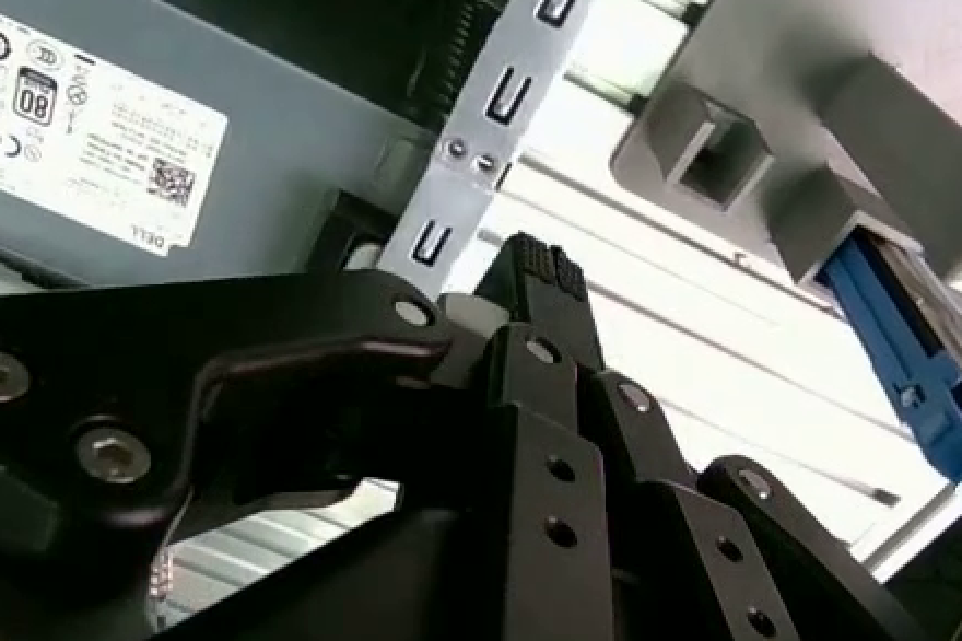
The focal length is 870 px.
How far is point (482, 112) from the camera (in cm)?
17.8
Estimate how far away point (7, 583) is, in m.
0.069
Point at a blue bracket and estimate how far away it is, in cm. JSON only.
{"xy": [917, 377], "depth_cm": 26.8}
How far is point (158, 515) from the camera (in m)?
0.070
